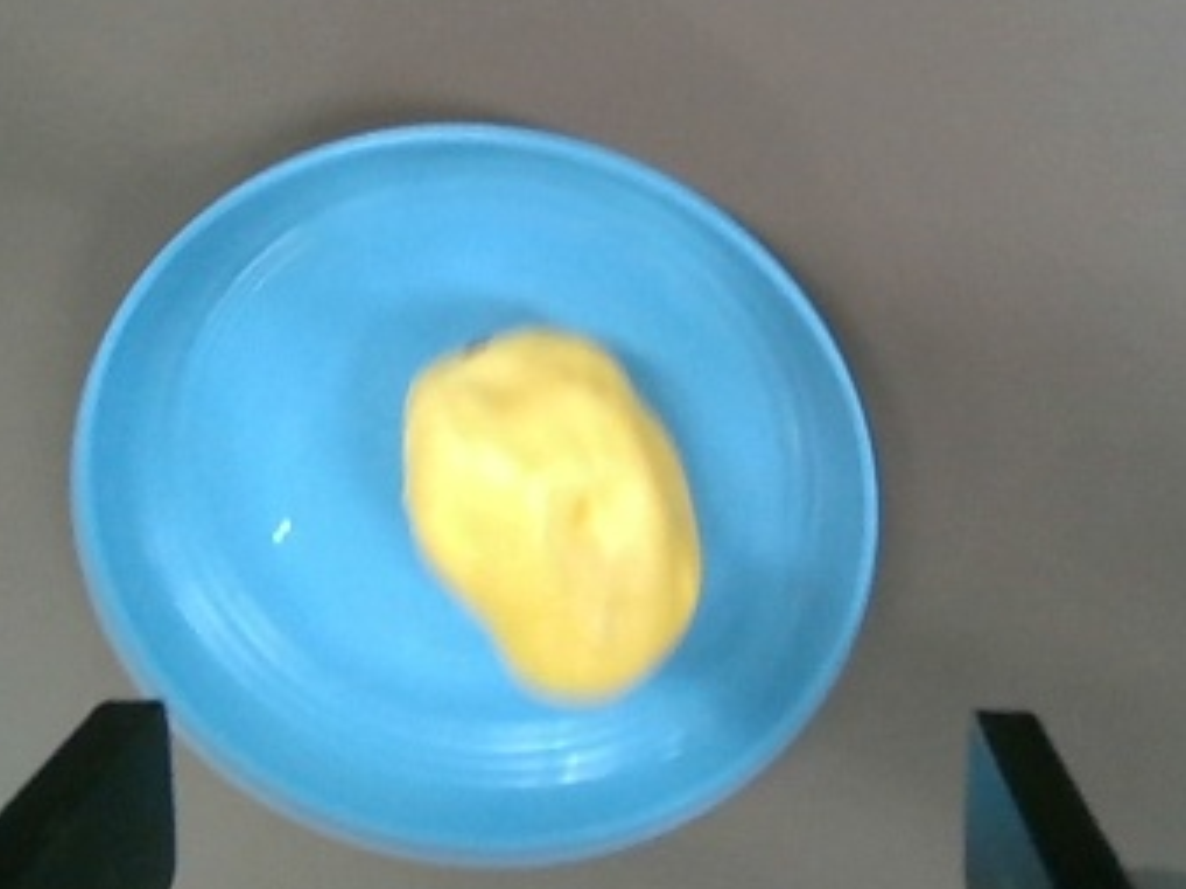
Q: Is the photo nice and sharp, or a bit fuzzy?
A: A bit fuzzy, with soft focus.
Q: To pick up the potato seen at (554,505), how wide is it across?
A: 0.060 metres
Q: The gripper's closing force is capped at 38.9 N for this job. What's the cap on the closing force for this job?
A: 38.9 N
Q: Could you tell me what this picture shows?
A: A lumpy yellow object sits on a round blue plate on a plain greyish-brown surface, with dark gripper fingers at the lower corners.
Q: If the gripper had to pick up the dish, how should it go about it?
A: Grip the rim gently and keep it level.
